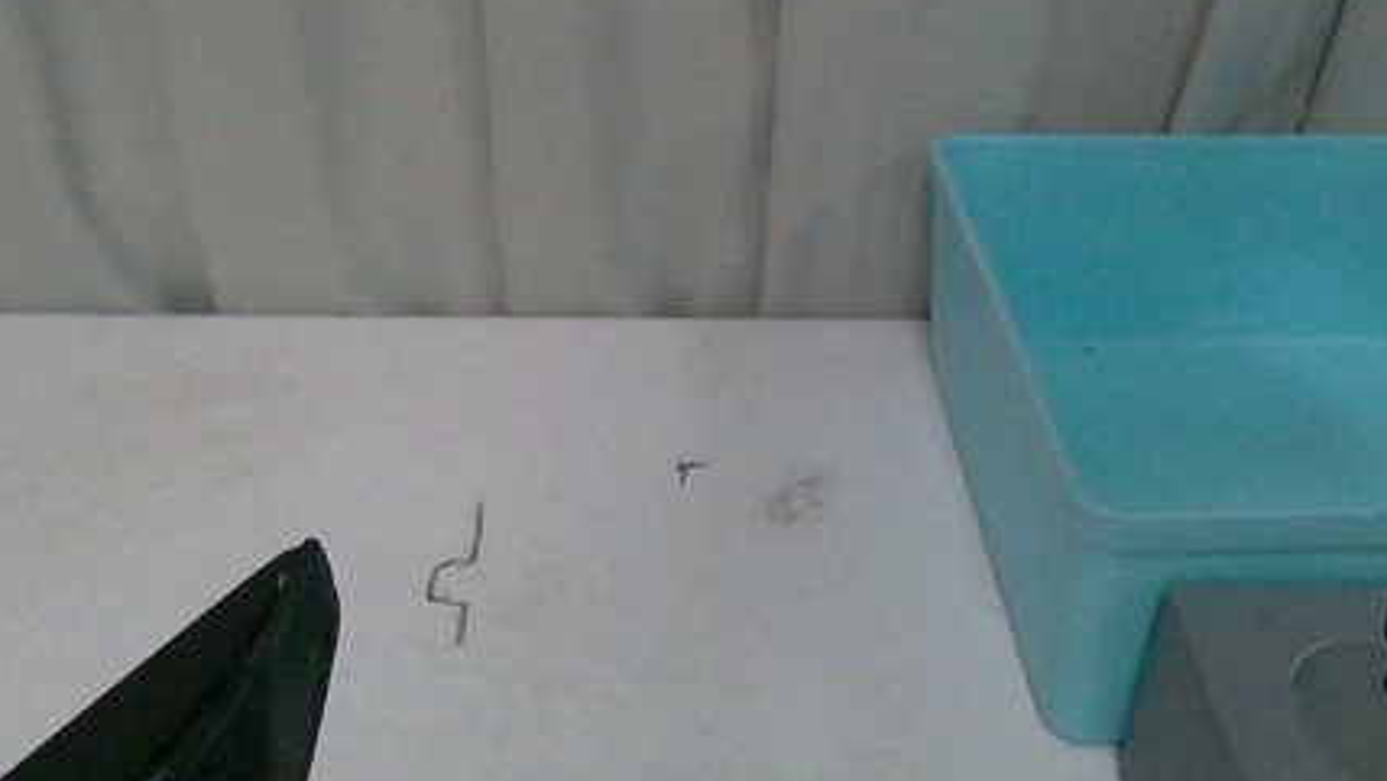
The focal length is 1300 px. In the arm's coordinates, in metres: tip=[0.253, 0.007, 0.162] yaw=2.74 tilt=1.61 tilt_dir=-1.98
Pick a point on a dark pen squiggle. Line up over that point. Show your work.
Dark pen squiggle: at (471, 555)
Spot straight below the gripper: below the picture
Gap right in the picture ~ -0.088 m
Gap up in the picture ~ 0.290 m
Picture right, in the arm's axes = (cos(yaw), sin(yaw)) = (cos(2.74), sin(2.74)) = (-0.920, 0.391)
Picture up, in the arm's axes = (-sin(yaw), cos(yaw)) = (-0.391, -0.920)
Move = gap right * picture right + gap up * picture up = -0.088 * (-0.920, 0.391) + 0.290 * (-0.391, -0.920) = (-0.032, -0.301) m
Target = tip + move = (0.253, 0.007) + (-0.032, -0.301) = (0.221, -0.294) m
Length of the move = sqrt((-0.032)**2 + (-0.301)**2) = 0.303 m
Lined up to begin with (within 0.02 m)? 0.303 >= 0.02, so no
